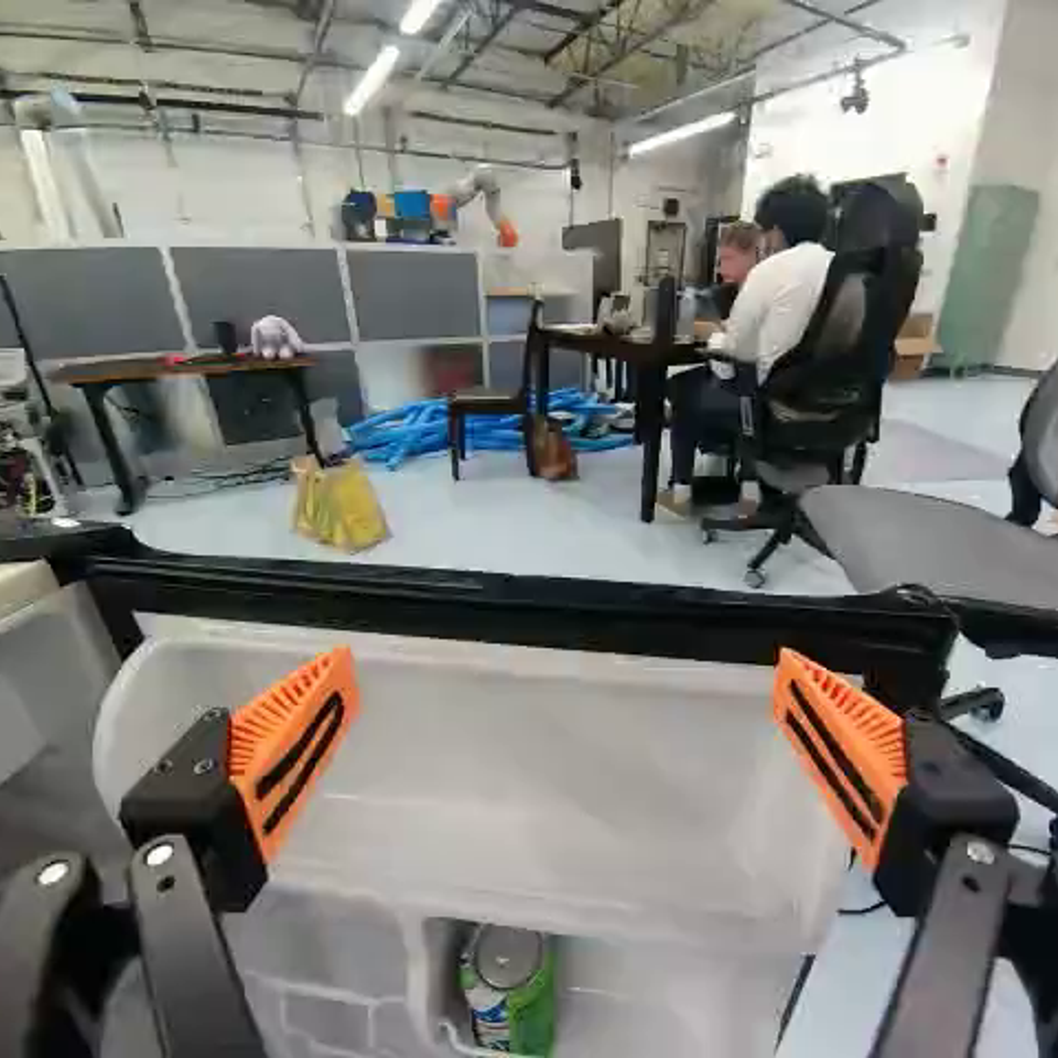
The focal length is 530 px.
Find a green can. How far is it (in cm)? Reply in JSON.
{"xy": [508, 964], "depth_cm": 32.9}
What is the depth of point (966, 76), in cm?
491.5
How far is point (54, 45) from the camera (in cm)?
515.5
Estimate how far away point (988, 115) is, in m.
4.911
